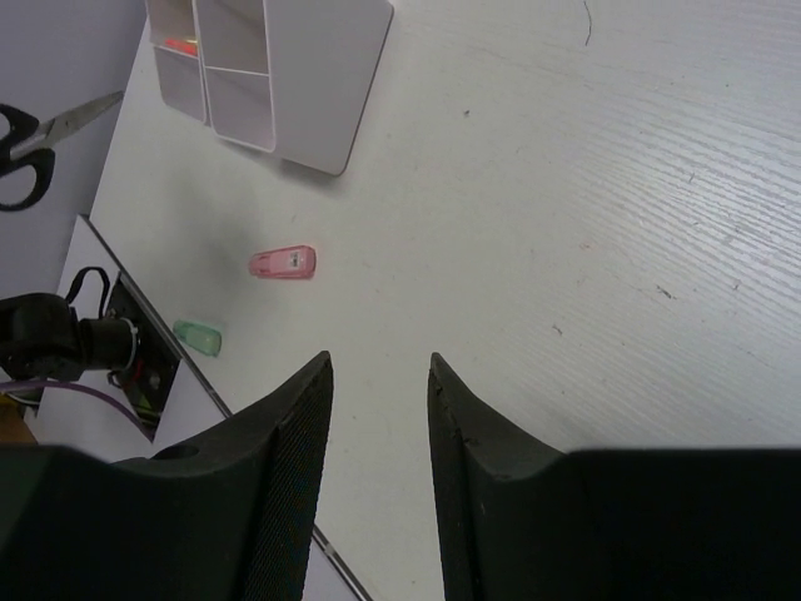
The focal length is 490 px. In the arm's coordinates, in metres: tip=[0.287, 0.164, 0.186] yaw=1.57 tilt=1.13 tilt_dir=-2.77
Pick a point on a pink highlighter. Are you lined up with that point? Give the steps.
Pink highlighter: pixel (295, 262)
Spot straight below the gripper: (572, 364)
Offset right in the picture ≈ -0.231 m
Offset up in the picture ≈ 0.086 m
Picture right, in the arm's axes = (cos(yaw), sin(yaw)) = (cos(1.57), sin(1.57)) = (0.001, 1.000)
Picture up, in the arm's axes = (-sin(yaw), cos(yaw)) = (-1.000, 0.001)
Move = offset right × picture right + offset up × picture up = -0.231 × (0.001, 1.000) + 0.086 × (-1.000, 0.001) = (-0.086, -0.231) m
Target = tip + move = (0.287, 0.164) + (-0.086, -0.231) = (0.201, -0.067) m
Length of the move = √((-0.086)² + (-0.231)²) = 0.246 m
Lined up (within 0.02 m)? 0.246 ≥ 0.02, so no
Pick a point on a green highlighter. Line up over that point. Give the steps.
Green highlighter: pixel (198, 337)
Spot straight below the gripper: (572, 364)
Offset right in the picture ≈ -0.391 m
Offset up in the picture ≈ 0.026 m
Picture right, in the arm's axes = (cos(yaw), sin(yaw)) = (cos(1.57), sin(1.57)) = (0.001, 1.000)
Picture up, in the arm's axes = (-sin(yaw), cos(yaw)) = (-1.000, 0.001)
Move = offset right × picture right + offset up × picture up = -0.391 × (0.001, 1.000) + 0.026 × (-1.000, 0.001) = (-0.026, -0.391) m
Target = tip + move = (0.287, 0.164) + (-0.026, -0.391) = (0.261, -0.227) m
Length of the move = √((-0.026)² + (-0.391)²) = 0.392 m
Already lined up (within 0.02 m)? 0.392 ≥ 0.02, so no
